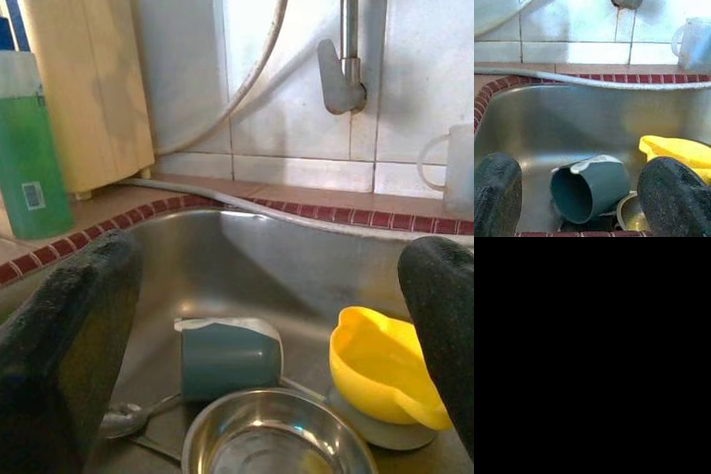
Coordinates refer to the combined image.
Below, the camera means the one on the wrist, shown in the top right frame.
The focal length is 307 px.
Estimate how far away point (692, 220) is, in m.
0.07
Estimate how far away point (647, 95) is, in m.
0.49
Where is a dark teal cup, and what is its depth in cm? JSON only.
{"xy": [586, 189], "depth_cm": 41.8}
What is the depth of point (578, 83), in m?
0.48
